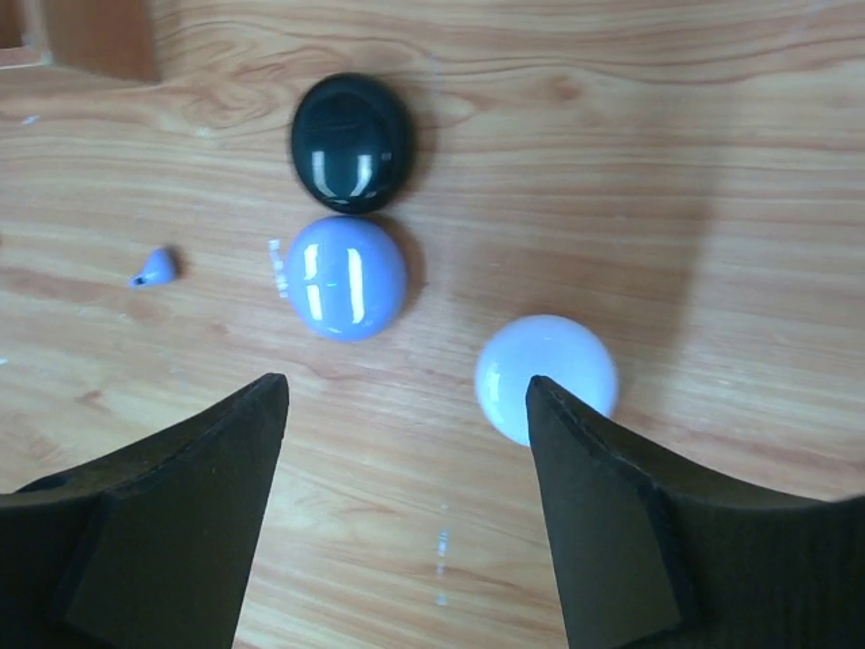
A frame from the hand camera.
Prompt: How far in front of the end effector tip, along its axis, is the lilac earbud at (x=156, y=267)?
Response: About 9.3 centimeters.

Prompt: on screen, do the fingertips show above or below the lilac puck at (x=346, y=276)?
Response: Below.

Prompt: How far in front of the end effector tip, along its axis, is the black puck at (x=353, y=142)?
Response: About 8.4 centimeters.

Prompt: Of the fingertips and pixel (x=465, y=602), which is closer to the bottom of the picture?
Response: Pixel (x=465, y=602).

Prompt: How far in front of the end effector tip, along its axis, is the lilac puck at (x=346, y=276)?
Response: About 5.8 centimeters.

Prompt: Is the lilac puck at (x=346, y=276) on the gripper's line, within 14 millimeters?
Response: Nope.

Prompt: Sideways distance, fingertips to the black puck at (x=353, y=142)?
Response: 2.0 centimeters to the left.

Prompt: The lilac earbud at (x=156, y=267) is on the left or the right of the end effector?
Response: Left.

